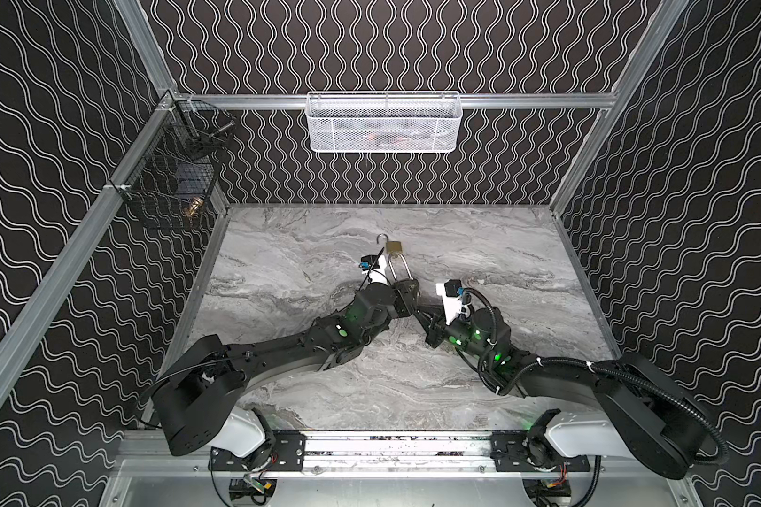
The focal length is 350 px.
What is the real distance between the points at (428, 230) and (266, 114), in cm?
61.3
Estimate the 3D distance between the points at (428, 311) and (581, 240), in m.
0.684
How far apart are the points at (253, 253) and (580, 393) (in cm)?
92.0
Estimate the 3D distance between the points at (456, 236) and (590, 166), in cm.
46.5
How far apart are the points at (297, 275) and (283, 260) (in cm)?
7.5
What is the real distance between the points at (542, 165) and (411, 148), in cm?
49.1
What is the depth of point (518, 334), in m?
0.936
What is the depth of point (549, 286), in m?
1.028
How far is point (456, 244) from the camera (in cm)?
112.6
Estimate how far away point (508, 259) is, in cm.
109.6
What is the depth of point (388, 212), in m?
1.218
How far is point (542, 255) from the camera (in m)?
1.094
